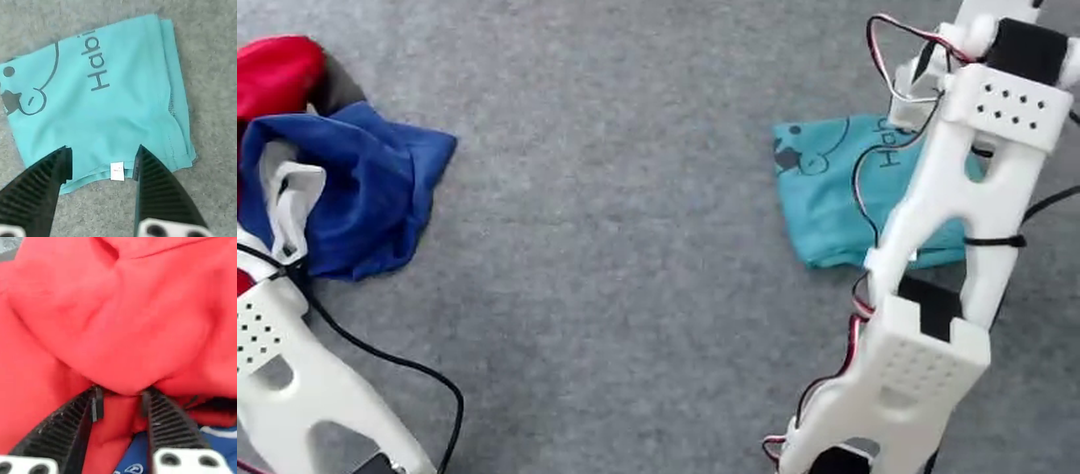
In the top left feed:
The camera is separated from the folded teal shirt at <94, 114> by 225 millimeters.
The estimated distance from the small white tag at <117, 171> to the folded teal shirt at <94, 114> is 59 millimeters.
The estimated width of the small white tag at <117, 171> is 13 millimeters.
